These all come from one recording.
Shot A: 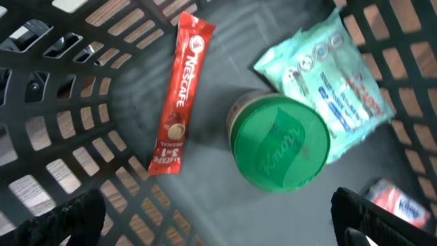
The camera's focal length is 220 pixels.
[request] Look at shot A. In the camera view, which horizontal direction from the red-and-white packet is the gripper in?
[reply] Left
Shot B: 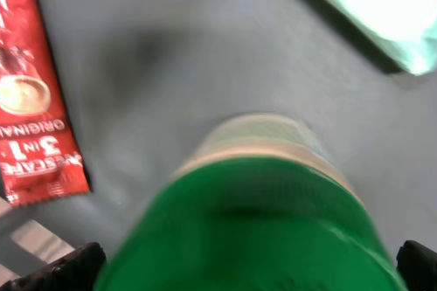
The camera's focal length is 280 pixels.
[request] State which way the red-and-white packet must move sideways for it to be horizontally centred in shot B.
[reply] Right
